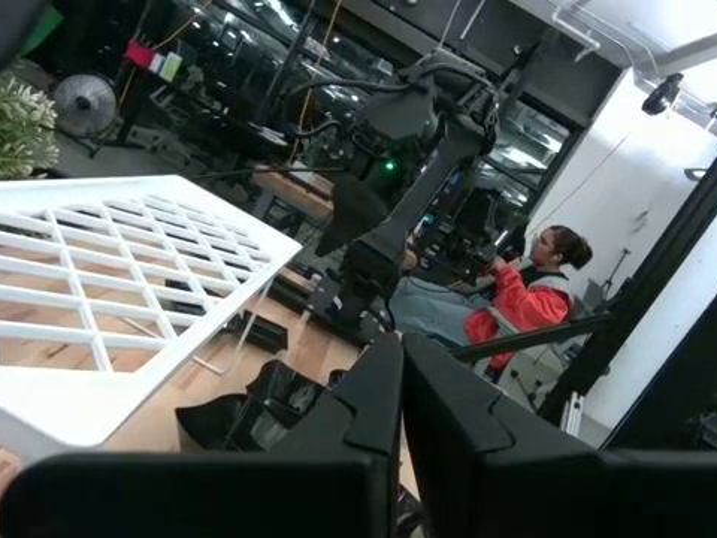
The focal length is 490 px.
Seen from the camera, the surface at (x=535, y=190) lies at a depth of 159.0 inches.
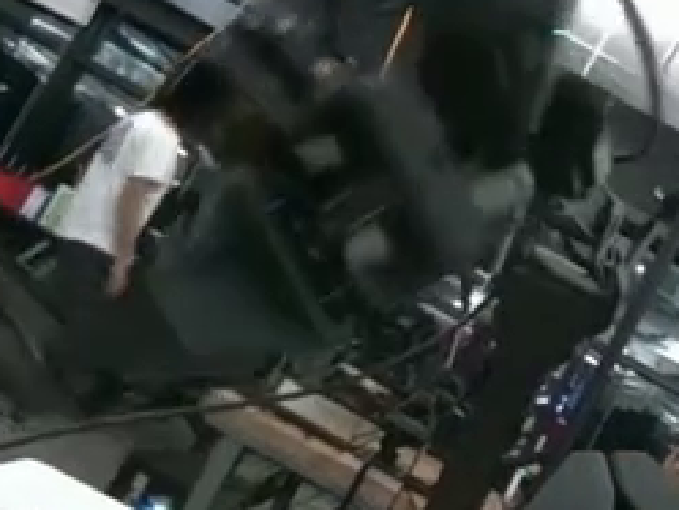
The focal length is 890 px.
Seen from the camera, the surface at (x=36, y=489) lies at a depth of 18.4 inches.
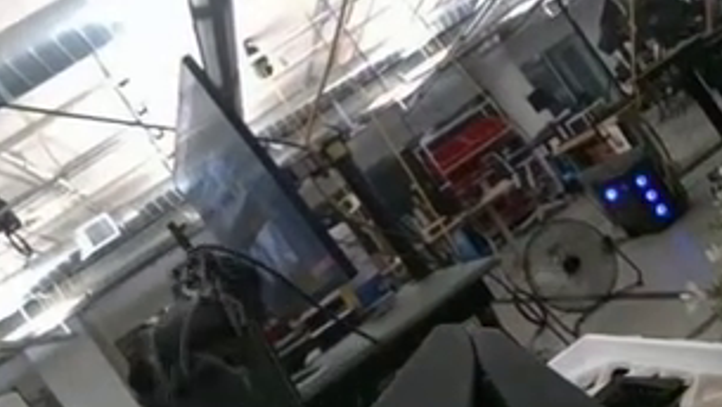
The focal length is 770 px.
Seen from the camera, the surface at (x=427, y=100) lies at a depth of 169.7 inches.
